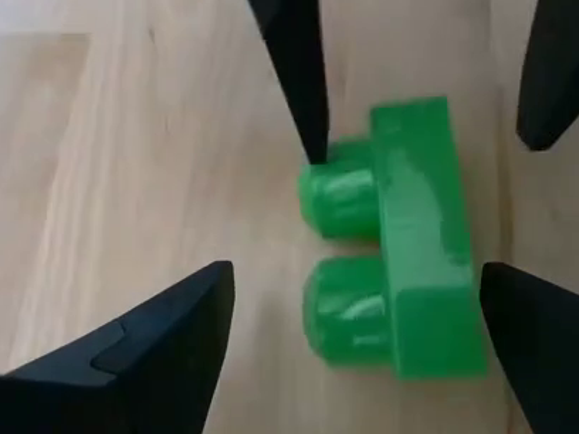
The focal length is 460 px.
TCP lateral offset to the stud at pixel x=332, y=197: Left by 0.006 m
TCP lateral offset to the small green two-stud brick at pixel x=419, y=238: Right by 0.012 m
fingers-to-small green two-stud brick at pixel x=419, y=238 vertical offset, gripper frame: Up by 0.017 m
